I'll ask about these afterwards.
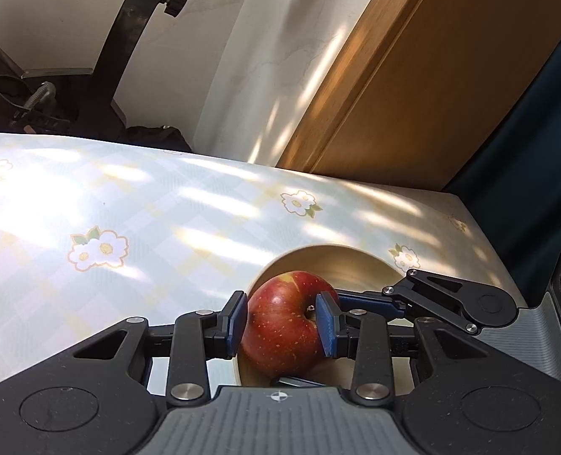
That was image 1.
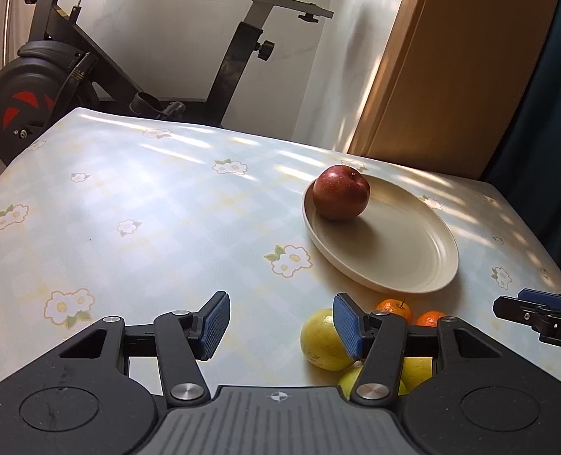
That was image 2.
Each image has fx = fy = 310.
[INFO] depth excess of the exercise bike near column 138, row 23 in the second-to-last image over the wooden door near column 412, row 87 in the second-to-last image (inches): 3.8
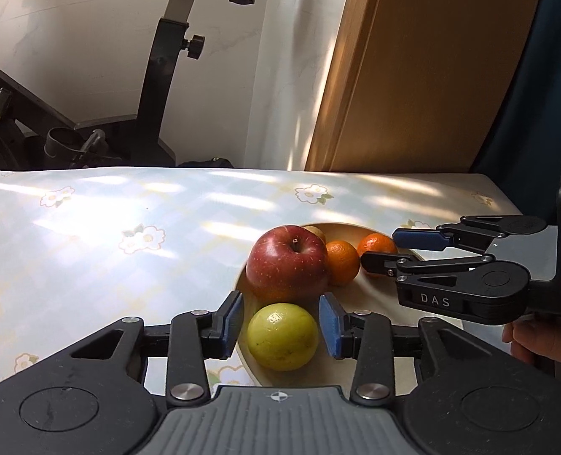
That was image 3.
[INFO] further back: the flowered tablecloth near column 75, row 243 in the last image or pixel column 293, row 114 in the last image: pixel column 293, row 114 in the last image
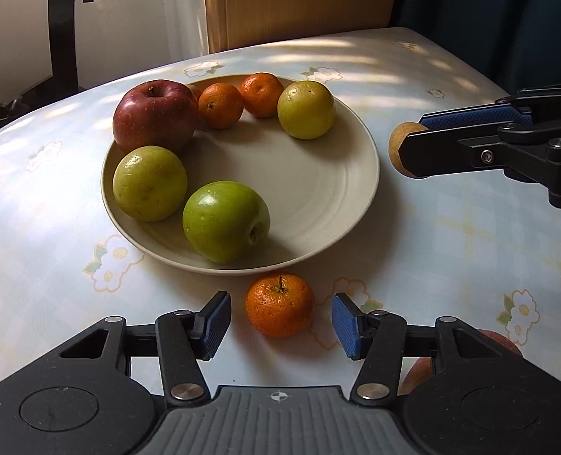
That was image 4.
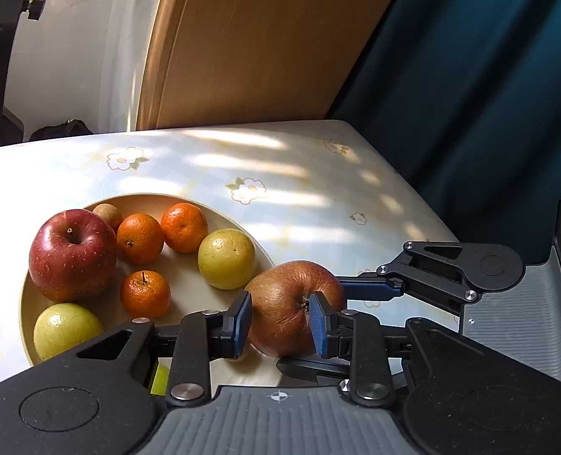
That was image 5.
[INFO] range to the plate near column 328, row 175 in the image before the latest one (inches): 9.0
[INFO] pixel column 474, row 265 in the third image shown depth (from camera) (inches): 6.9
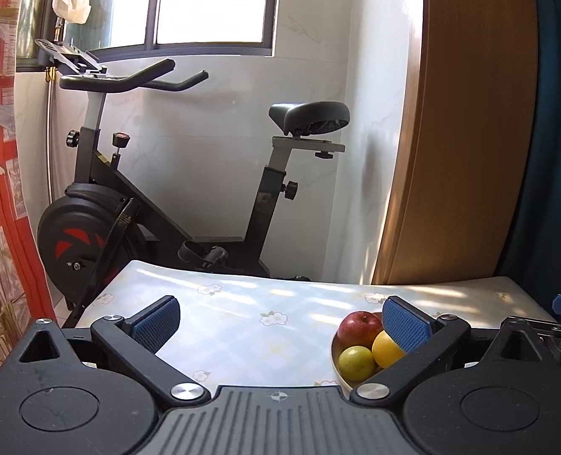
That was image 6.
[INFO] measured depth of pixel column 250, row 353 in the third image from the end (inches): 6.3
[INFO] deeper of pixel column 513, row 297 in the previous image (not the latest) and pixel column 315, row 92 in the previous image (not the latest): pixel column 315, row 92 in the previous image (not the latest)
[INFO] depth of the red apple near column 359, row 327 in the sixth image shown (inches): 15.7
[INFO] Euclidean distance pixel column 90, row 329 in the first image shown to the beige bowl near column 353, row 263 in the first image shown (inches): 8.4
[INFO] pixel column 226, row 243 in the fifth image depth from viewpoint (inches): 8.8
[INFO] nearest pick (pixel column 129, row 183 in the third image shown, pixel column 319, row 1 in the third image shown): pixel column 129, row 183 in the third image shown
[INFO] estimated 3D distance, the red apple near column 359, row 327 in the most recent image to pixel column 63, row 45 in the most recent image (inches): 44.1
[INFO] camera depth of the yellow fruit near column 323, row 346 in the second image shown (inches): 8.0
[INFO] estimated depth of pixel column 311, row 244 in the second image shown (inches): 12.9
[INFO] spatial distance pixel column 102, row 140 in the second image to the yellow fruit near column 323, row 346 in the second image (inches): 15.7
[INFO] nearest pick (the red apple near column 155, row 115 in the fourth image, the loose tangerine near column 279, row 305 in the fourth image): loose tangerine
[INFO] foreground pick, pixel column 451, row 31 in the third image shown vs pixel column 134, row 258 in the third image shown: pixel column 134, row 258 in the third image shown
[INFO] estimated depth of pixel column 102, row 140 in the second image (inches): 15.4
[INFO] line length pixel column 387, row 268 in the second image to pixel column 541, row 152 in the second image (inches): 21.4
